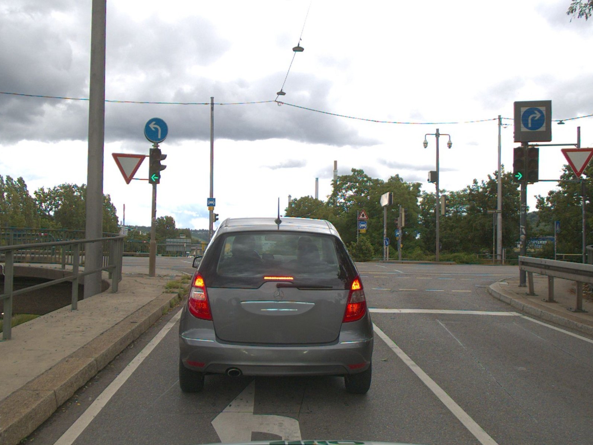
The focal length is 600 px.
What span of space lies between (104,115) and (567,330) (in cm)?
898

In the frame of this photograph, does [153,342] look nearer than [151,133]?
Yes

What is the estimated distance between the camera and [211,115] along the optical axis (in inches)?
1827

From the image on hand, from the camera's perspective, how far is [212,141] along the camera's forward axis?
4626 cm

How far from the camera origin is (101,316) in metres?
8.45

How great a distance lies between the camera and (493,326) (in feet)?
31.7

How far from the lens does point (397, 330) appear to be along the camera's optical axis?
29.2ft

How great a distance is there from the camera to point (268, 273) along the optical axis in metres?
5.13

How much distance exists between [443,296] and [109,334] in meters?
8.83

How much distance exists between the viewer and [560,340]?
8.44m

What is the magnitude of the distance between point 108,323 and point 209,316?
3224mm

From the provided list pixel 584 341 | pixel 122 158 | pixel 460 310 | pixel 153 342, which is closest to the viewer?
pixel 153 342

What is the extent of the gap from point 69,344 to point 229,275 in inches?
92.5

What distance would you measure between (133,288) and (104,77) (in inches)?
161

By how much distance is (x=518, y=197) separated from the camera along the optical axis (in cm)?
4950

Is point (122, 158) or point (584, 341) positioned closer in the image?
point (584, 341)

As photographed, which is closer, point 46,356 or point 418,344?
point 46,356

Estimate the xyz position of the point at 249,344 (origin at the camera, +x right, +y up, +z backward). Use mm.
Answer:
(-394, -979, -5028)

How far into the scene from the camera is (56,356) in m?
5.88

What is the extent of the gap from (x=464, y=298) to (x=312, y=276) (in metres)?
9.02

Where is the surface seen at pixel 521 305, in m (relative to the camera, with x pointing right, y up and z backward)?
(4.51, -1.58, -12.09)

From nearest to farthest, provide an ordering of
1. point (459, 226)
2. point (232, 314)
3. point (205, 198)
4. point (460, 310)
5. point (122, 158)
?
point (232, 314)
point (460, 310)
point (122, 158)
point (205, 198)
point (459, 226)

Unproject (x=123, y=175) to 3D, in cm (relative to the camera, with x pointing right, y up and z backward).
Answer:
(-424, 109, -1461)
